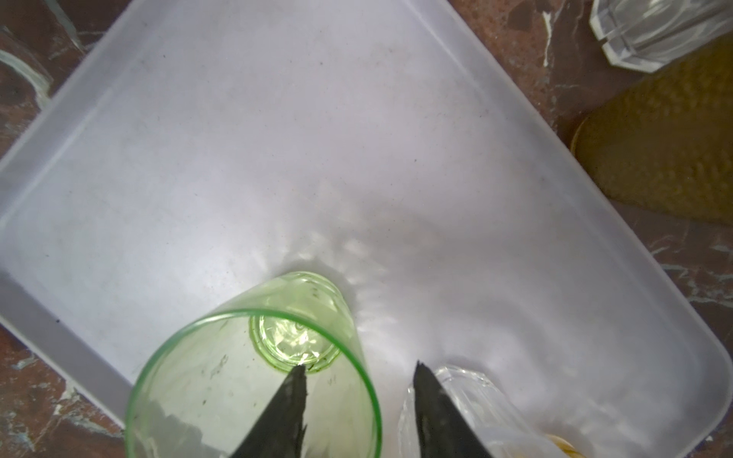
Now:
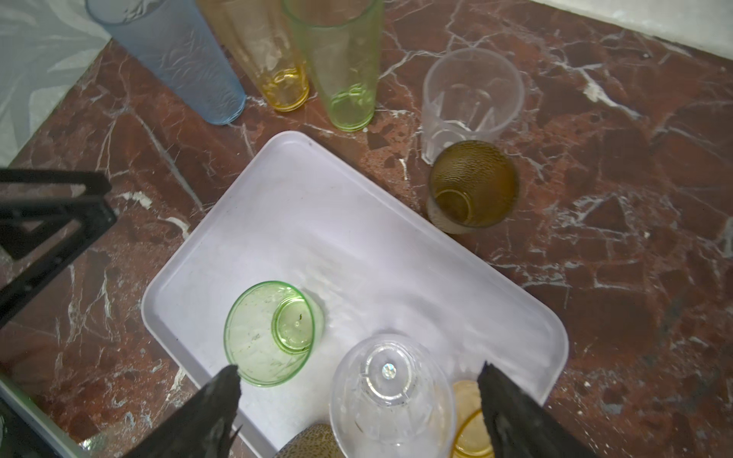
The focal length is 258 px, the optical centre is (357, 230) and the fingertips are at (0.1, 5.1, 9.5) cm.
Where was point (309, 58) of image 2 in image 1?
out of view
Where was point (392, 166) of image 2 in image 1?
[524, 28]
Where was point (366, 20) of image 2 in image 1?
out of view
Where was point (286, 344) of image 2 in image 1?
[279, 354]
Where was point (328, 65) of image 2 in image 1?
out of view
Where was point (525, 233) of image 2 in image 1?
[717, 221]
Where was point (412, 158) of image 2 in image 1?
[568, 18]
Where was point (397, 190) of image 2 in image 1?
[524, 87]
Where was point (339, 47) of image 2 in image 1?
out of view
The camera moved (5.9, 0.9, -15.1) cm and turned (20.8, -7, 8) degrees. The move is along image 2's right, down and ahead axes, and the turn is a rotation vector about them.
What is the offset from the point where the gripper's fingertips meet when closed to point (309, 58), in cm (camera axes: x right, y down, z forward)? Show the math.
Same point in image 1: out of view, so can't triangulate
Depth ≈ 23.2 cm
Right of the camera ≈ -4.3 cm
Down from the camera ≈ -14.5 cm
From the fingertips = (right, down, depth) - fingertips = (-4.3, -14.5, 23.2) - (0.1, 5.1, 9.5) = (-4.4, -19.6, 13.7) cm
Between the fingers? no
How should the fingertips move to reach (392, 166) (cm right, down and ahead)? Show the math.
Same point in image 1: (524, 28)
Lens distortion: small
Without the rotation = (524, 28) rotated by (-20.8, 7, -8) degrees = (512, 122)
Shift in x = 512 - 392 = 120 px
Pixels from centre = 512 - 357 = 155 px
Depth = (focal length * move right - pixels from centre * move ahead) / shift = (258 * 5.9 - 155 * (-15.1)) / 120 = (1522.2 - (-2340.5)) / 120 = 3862.7 / 120 = 32.2 cm
Right of the camera ≈ 4.3 cm
Down from the camera ≈ -7.4 cm
From the fingertips = (right, down, depth) - fingertips = (4.3, -7.4, 32.2) - (0.1, 5.1, 9.5) = (4.2, -12.5, 22.7) cm
Between the fingers? no
